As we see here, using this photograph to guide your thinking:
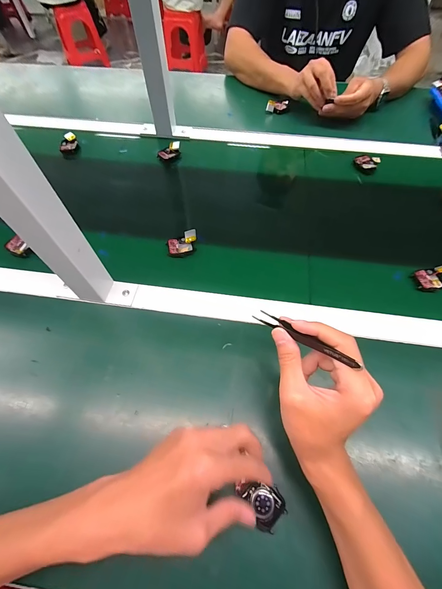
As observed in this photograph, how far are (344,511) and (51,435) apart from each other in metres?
0.335

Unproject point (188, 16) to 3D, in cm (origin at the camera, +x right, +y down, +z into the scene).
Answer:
(-24.7, -208.9, 197.9)

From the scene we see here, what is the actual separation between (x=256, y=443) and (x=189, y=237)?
0.319m

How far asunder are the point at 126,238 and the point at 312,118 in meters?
0.547

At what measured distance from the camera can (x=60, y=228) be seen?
0.283 metres

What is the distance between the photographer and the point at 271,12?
2.544ft

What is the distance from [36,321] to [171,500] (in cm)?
32.6

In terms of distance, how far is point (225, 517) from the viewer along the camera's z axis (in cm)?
23.4

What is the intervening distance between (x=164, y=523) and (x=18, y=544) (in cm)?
11.1

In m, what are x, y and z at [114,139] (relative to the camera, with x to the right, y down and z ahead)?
(-0.252, -0.365, 0.621)

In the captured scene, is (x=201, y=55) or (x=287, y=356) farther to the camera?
(x=201, y=55)

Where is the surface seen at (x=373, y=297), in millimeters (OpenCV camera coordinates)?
(253, 5, 437)

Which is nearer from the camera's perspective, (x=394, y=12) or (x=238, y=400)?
(x=238, y=400)

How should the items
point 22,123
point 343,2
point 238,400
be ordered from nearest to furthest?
1. point 238,400
2. point 22,123
3. point 343,2

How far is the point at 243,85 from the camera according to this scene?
0.726 metres

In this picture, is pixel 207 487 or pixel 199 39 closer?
pixel 207 487

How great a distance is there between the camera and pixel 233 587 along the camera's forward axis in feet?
0.844

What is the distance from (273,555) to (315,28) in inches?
44.75

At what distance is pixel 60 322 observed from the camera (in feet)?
1.297

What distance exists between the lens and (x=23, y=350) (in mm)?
389

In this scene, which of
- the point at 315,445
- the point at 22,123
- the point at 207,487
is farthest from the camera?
the point at 22,123

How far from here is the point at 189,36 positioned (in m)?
2.056

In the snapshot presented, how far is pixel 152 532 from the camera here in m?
0.201
